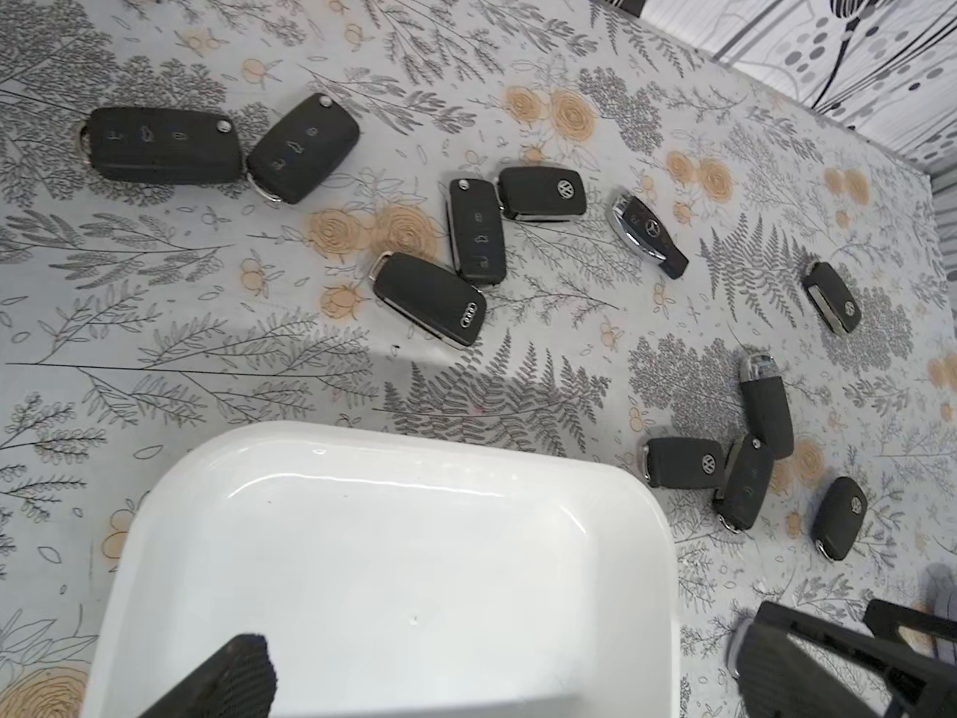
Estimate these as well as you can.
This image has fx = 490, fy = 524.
The approach depth from the fingertips to the black flip car key seen at x=423, y=291 is about 20.9 cm.
To bring the tool in line with the black flip car key seen at x=423, y=291, nudge it left.
